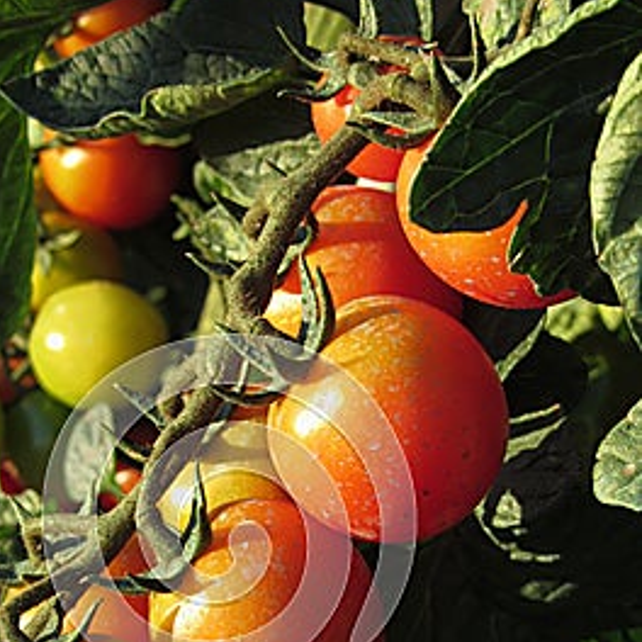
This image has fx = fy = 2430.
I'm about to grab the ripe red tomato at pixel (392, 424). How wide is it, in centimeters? About 3.4 centimeters.
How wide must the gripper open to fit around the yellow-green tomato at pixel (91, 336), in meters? Maybe 0.028 meters.
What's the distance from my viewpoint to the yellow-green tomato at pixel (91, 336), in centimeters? 51.3 centimeters or so.
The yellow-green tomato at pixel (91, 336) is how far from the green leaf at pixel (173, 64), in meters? roughly 0.112 meters
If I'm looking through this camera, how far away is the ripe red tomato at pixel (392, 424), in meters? Around 0.343 meters.
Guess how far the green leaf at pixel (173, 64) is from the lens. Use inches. Maybe 16.2 inches.
